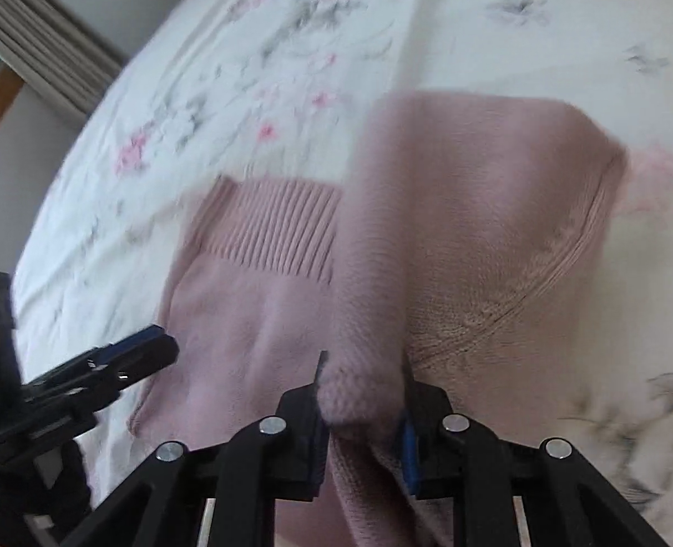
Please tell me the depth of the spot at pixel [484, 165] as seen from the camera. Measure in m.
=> 0.132
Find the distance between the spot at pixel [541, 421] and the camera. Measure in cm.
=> 13.4
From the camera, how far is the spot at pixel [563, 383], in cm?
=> 14.8
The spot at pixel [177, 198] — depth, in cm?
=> 35.8
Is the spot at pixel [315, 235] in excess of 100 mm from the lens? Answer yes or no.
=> yes
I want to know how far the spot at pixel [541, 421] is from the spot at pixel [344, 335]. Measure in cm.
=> 12.0
